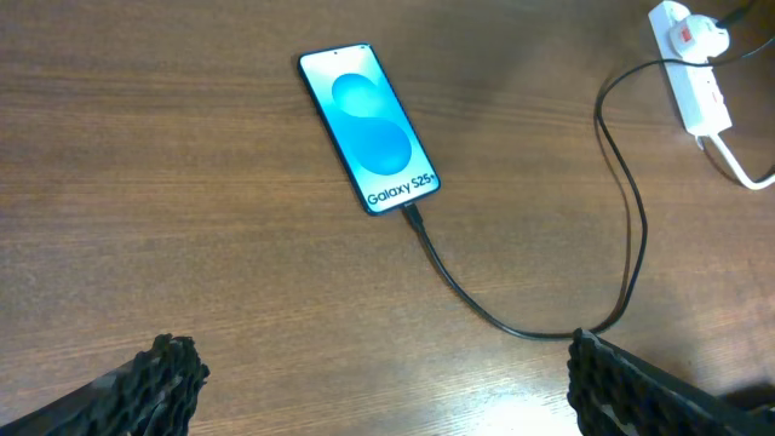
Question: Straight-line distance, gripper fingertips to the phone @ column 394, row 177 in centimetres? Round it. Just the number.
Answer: 25

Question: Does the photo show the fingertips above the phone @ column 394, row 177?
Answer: no

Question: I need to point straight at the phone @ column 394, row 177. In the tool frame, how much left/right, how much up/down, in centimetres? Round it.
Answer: right by 1, down by 4

